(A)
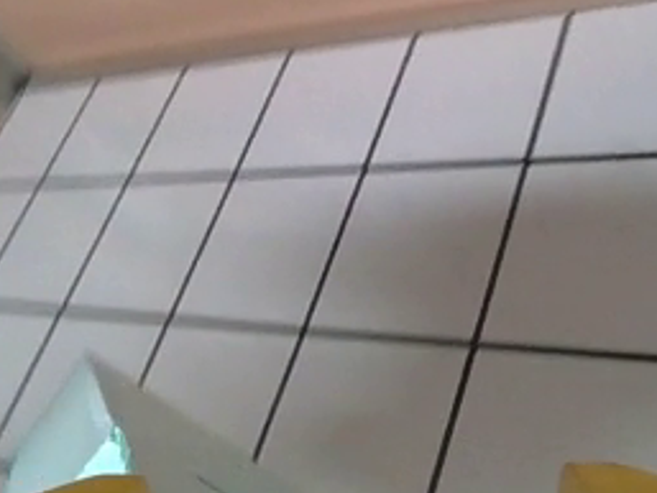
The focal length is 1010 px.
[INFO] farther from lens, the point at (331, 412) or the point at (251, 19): the point at (251, 19)
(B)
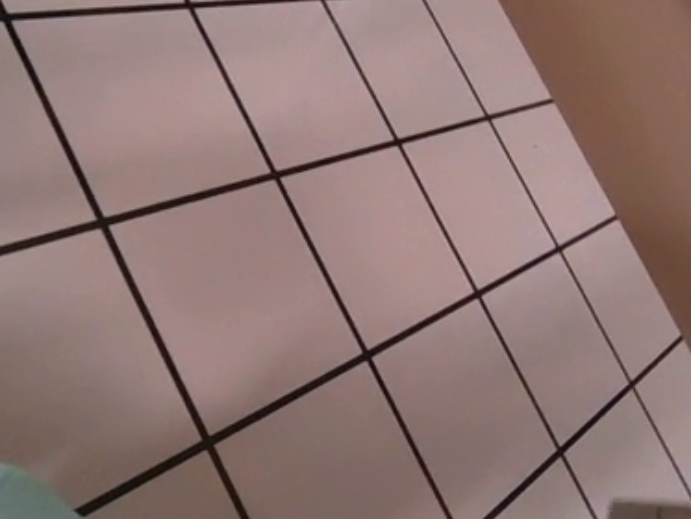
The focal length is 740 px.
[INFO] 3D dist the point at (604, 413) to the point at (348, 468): 208 mm
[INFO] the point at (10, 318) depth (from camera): 258 mm
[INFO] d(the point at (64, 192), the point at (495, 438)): 251 mm
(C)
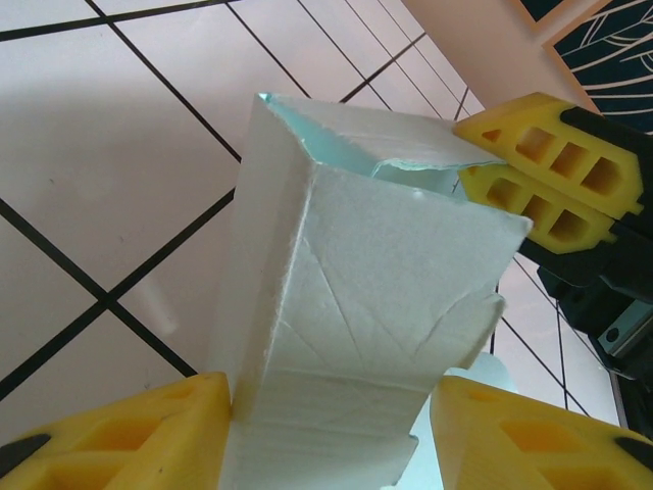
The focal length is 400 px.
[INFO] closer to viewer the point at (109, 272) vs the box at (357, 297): the box at (357, 297)
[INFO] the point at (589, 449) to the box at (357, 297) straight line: 45 mm
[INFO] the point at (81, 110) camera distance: 160 mm
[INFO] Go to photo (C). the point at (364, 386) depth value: 92 mm
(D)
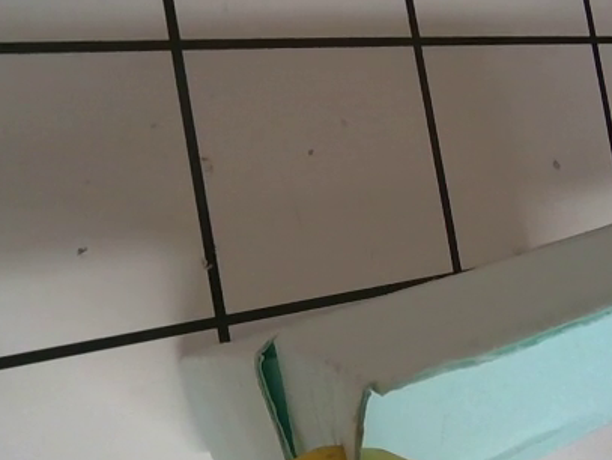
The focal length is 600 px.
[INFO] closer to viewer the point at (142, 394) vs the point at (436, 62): the point at (142, 394)
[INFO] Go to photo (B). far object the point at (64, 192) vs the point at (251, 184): the point at (251, 184)
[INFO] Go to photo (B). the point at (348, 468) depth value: 327 mm
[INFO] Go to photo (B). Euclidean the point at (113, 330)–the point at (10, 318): 40 mm
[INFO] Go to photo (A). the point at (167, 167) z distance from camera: 667 mm
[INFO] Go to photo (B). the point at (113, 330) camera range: 282 mm
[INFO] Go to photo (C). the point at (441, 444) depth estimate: 88 mm
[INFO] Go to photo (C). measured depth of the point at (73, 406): 116 mm
